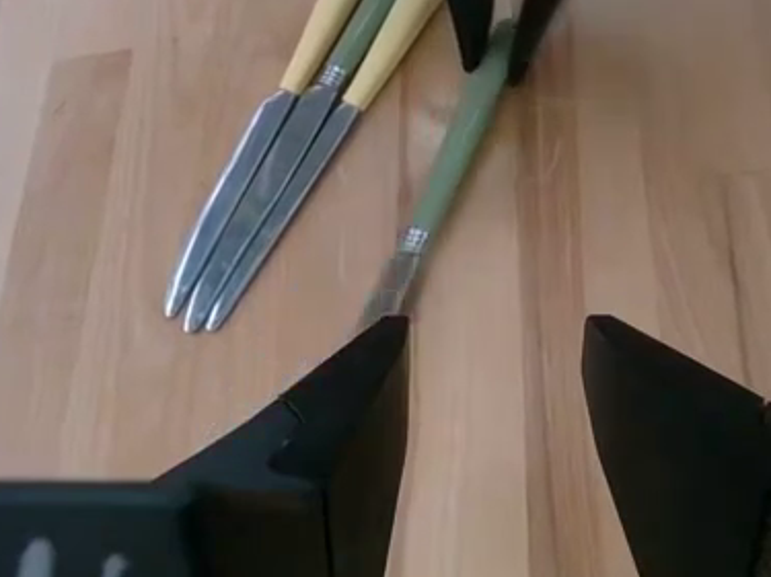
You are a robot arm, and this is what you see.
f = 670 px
Input: State the distance between the gripper fingertips and the green-handled knife seen at column 461, row 142.
A. 2.4in
B. 3.9in
C. 6.5in
D. 10.8in
Output: C. 6.5in
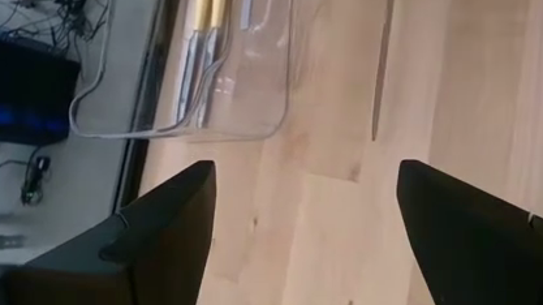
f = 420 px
Input: State the distance between the gripper fingertips and the yellow-handled utensil seen at column 388, row 11.
A. 18.3in
B. 9.5in
Output: B. 9.5in
